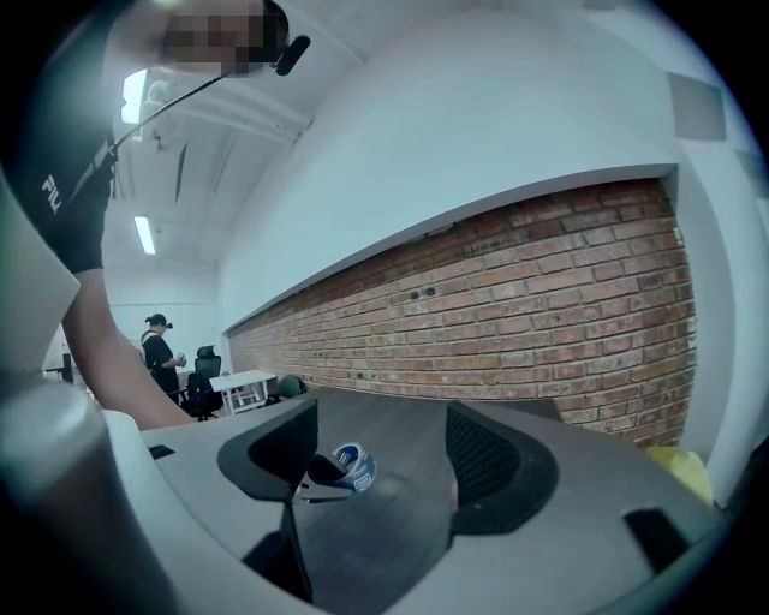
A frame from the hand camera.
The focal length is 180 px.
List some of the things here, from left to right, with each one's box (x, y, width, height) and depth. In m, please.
1. white table: [210, 370, 66, 46]; 1.353 m
2. black office chair: [266, 375, 42, 31]; 1.229 m

